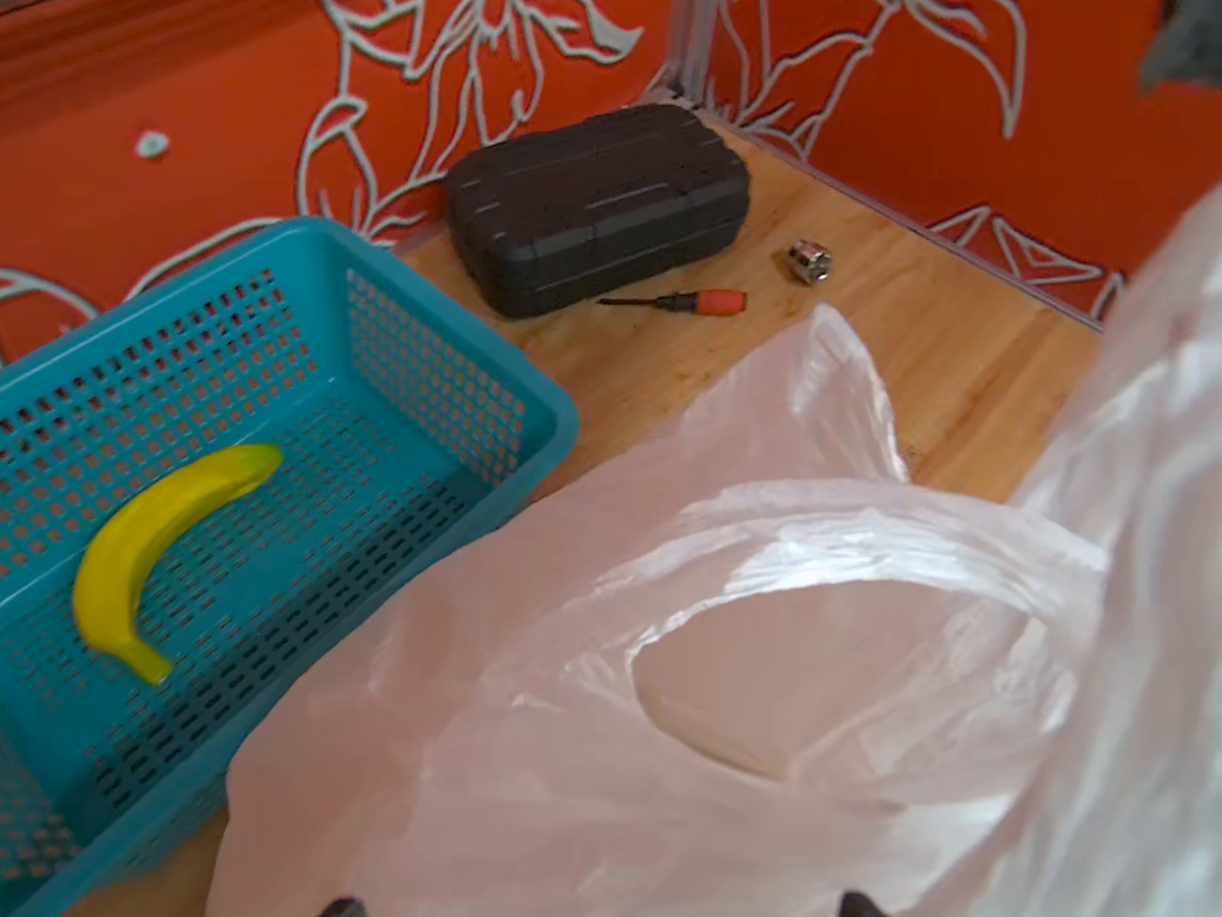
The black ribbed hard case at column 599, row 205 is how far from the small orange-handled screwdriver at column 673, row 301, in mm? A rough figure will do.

94

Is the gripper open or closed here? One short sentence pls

It looks open, with two dark tips set well apart at the bottom edge.

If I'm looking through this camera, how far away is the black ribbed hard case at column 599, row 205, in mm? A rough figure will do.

543

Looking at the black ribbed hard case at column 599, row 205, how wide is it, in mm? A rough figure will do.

140

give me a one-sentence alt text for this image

A wooden surface with a teal basket holding a yellow banana, a black case, a small screwdriver, a metal socket-like piece and a large translucent plastic bag.

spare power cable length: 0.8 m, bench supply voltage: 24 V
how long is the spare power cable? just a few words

0.8 m

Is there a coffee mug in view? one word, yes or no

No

